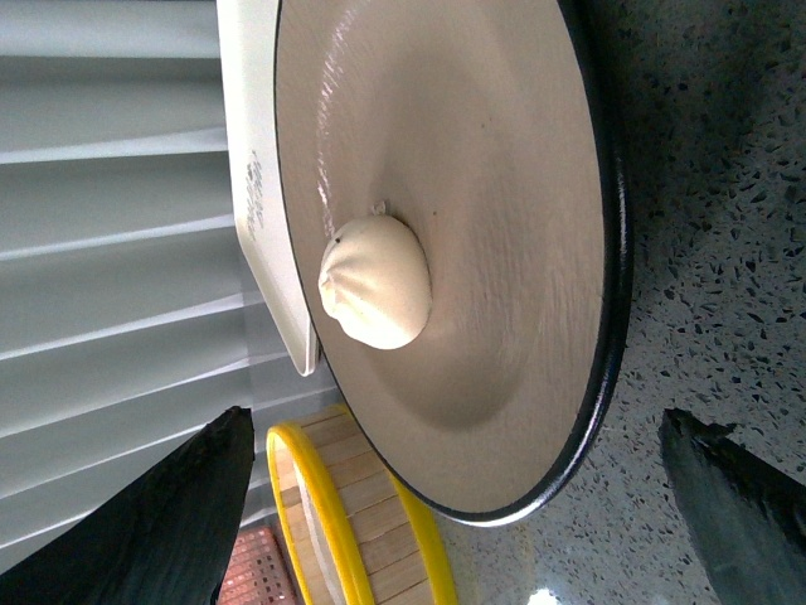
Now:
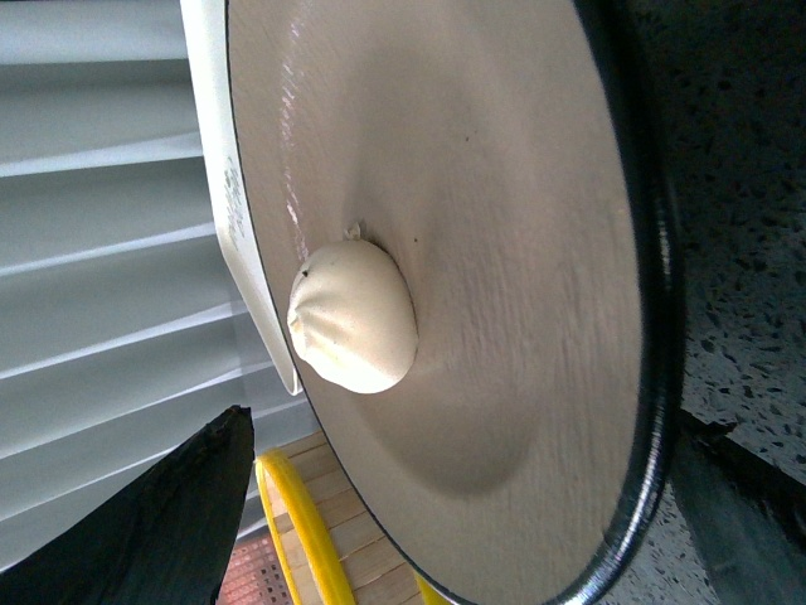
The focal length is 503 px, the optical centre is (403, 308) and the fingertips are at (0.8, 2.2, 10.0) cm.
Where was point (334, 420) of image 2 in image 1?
[353, 378]
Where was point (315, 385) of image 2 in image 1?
[339, 343]
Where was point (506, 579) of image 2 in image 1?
[501, 484]
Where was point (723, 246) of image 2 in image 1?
[681, 212]
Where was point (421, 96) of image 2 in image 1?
[446, 90]
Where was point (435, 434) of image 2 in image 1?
[443, 382]
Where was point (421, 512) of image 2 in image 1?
[429, 450]
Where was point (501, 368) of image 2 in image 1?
[503, 317]
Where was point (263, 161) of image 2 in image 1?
[299, 148]
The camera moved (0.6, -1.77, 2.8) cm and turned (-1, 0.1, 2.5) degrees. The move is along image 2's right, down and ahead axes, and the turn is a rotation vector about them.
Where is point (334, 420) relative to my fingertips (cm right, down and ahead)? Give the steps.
Same point in image 1: (353, 378)
Lens distortion: small
Corrected for the turn = (353, 378) rotated by (1, -0.1, -2.5) degrees = (355, 371)
Shift in y = 371 - 420 = -49 px
Pixels from centre = 371 - 308 = 63 px
Depth = (focal length · move down - pixels from centre · move ahead) / shift = (503 · (-1.77) - 63 · 2.8) / (-49) = (-890.31 - 176.4) / (-49) = -1066.71 / (-49) = 21.8 cm
Right of the camera = (x - centre x) · depth / focal length = (334 - 403) · 21.8 / 503 = -3.0 cm
Down from the camera = (y - centre y) · depth / focal length = (420 - 308) · 21.8 / 503 = 4.9 cm
From the fingertips = (right, down, depth) - fingertips = (-3.0, 4.9, 21.8) - (0.8, 2.2, 10.0) = (-3.8, 2.7, 11.8) cm
Is that point where the fingertips would close? no
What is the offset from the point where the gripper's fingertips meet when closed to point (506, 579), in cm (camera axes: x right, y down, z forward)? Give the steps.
Same point in image 1: (501, 484)
Lens distortion: small
Corrected for the turn = (501, 484) rotated by (1, -0.1, -2.5) degrees = (507, 470)
Shift in y = 470 - 579 = -109 px
Pixels from centre = 470 - 308 = 162 px
Depth = (focal length · move down - pixels from centre · move ahead) / shift = (503 · (-1.77) - 162 · 2.8) / (-109) = (-890.31 - 453.6) / (-109) = -1343.91 / (-109) = 12.3 cm
Right of the camera = (x - centre x) · depth / focal length = (506 - 403) · 12.3 / 503 = 2.5 cm
Down from the camera = (y - centre y) · depth / focal length = (579 - 308) · 12.3 / 503 = 6.6 cm
From the fingertips = (right, down, depth) - fingertips = (2.5, 6.6, 12.3) - (0.8, 2.2, 10.0) = (1.7, 4.4, 2.3) cm
Is that point where the fingertips would close? no
